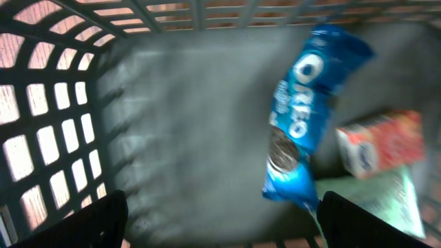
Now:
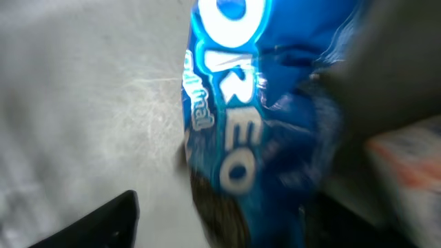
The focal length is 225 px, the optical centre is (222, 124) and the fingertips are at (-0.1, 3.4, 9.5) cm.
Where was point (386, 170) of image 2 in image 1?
[344, 137]
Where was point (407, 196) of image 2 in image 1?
[350, 146]
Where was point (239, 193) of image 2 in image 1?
[297, 138]
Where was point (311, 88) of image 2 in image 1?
[327, 102]
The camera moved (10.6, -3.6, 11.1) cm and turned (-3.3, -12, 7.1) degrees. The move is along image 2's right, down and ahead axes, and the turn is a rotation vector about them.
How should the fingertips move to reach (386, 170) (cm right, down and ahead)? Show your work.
Same point in image 1: (344, 137)
Lens distortion: small
With the camera's turn undone = (344, 137) rotated by (3.3, 12, -7.1) degrees = (414, 104)
Parallax in y = 104 - 170 = -66 px
Pixels from centre = 104 - 124 = -20 px
Depth = (focal length * move down - pixels from centre * move ahead) / parallax = (225 * (-3.6) - (-20) * 11.1) / (-66) = (-810 - (-222)) / (-66) = -588 / (-66) = 8.9 cm
Right of the camera = (x - centre x) * depth / focal length = (386 - 222) * 8.9 / 225 = 6.5 cm
Down from the camera = (y - centre y) * depth / focal length = (170 - 124) * 8.9 / 225 = 1.8 cm
From the fingertips = (right, down, depth) - fingertips = (6.5, 1.8, 8.9) - (-0.1, 3.4, 9.5) = (6.6, -1.6, -0.6) cm
Between the fingers? no
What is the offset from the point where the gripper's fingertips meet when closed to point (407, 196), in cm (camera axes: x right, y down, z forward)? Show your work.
Same point in image 1: (350, 146)
Lens distortion: small
With the camera's turn undone = (350, 146) rotated by (3.3, 12, -7.1) degrees = (423, 114)
Parallax in y = 114 - 196 = -82 px
Pixels from centre = 114 - 124 = -10 px
Depth = (focal length * move down - pixels from centre * move ahead) / parallax = (225 * (-3.6) - (-10) * 11.1) / (-82) = (-810 - (-111)) / (-82) = -699 / (-82) = 8.5 cm
Right of the camera = (x - centre x) * depth / focal length = (407 - 222) * 8.5 / 225 = 7.0 cm
Down from the camera = (y - centre y) * depth / focal length = (196 - 124) * 8.5 / 225 = 2.7 cm
From the fingertips = (right, down, depth) - fingertips = (7.0, 2.7, 8.5) - (-0.1, 3.4, 9.5) = (7.1, -0.7, -1.0) cm
Between the fingers? no
